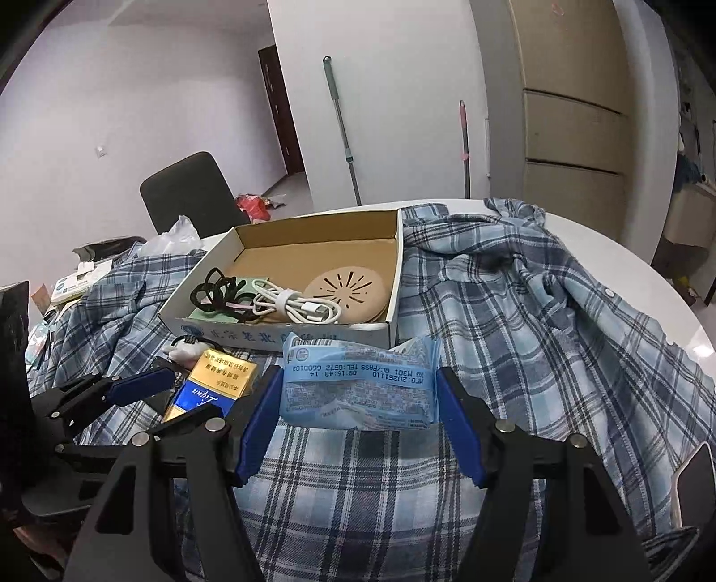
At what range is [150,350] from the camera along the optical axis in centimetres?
25.8

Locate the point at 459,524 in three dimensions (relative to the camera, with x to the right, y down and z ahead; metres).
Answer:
(0.057, 0.125, 0.105)

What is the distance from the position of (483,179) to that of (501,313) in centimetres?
129.6

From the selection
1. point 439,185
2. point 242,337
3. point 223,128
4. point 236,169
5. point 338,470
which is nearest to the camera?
point 338,470

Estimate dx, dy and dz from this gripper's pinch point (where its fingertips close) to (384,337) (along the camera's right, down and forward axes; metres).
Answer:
(0.018, -0.009, 0.062)

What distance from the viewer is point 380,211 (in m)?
0.318

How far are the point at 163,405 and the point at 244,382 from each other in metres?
0.082

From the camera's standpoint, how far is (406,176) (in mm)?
1276

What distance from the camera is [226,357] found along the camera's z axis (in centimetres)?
19.8

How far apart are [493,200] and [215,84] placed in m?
3.194

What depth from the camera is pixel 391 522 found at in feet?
0.376

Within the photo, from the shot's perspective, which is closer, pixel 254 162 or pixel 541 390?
pixel 541 390

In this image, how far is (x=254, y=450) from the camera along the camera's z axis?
0.244 feet

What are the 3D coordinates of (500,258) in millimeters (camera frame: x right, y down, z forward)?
(146, -42, 251)

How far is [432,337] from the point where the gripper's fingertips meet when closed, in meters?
0.104

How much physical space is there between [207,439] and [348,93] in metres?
1.401

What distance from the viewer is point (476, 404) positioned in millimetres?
86

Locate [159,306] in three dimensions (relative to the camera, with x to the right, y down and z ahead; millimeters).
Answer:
(-278, 11, 315)

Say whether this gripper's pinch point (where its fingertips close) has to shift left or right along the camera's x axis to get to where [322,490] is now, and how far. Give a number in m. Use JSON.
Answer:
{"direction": "left", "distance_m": 0.022}

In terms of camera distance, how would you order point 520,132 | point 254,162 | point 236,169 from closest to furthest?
point 520,132, point 236,169, point 254,162

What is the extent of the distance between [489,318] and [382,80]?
1.274 meters

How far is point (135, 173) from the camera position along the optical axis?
1.324 m

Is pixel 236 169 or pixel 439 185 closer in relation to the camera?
pixel 439 185

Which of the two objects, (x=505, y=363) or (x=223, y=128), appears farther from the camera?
(x=223, y=128)

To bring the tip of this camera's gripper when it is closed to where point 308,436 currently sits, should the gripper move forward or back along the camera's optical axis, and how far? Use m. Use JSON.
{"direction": "forward", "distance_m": 0.038}

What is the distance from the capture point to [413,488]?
12.8 centimetres

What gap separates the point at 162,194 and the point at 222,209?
0.281m
